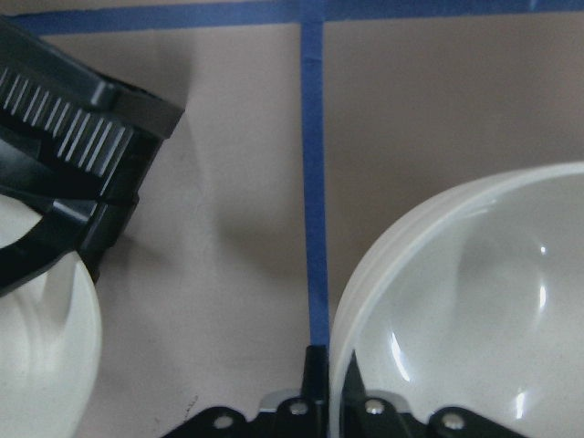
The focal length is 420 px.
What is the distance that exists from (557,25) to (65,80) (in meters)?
0.203

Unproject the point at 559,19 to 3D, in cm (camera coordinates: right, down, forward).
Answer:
(12.0, -9.1, 19.0)

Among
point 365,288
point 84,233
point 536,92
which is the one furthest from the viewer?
point 536,92

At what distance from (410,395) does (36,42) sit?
0.671ft

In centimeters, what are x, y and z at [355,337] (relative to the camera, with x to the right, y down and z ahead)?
(2.0, 3.7, 13.6)

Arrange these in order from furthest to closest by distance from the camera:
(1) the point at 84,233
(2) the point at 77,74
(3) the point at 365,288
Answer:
(1) the point at 84,233, (3) the point at 365,288, (2) the point at 77,74

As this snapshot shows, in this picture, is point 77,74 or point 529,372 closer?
point 77,74

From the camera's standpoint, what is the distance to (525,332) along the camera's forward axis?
8.07 inches

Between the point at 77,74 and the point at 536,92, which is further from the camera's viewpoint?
the point at 536,92

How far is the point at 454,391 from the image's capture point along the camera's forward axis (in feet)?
0.680

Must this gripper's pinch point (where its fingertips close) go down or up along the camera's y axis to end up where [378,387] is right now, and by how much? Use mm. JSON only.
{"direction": "down", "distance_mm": 21}

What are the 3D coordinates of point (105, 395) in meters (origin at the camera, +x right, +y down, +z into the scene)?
(-0.097, 0.089, 0.216)

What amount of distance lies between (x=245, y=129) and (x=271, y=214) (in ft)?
0.136

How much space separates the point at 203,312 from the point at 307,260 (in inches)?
2.29

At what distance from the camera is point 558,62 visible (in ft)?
0.635

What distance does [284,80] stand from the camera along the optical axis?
191mm

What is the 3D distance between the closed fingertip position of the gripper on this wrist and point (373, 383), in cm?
5.0

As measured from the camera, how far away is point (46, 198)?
169mm

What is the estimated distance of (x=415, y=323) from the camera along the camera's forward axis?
0.209 meters

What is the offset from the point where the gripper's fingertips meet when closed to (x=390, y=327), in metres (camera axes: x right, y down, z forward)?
(0.034, -0.005, 0.047)

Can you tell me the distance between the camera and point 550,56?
0.193 meters

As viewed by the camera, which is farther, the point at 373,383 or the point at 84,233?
the point at 373,383

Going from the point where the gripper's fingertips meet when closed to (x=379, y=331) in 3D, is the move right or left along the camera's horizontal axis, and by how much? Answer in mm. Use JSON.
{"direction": "right", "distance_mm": 28}

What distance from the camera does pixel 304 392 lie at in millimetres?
125

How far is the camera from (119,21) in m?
0.185

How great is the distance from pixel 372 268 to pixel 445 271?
0.211 feet

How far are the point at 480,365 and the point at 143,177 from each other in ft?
0.608
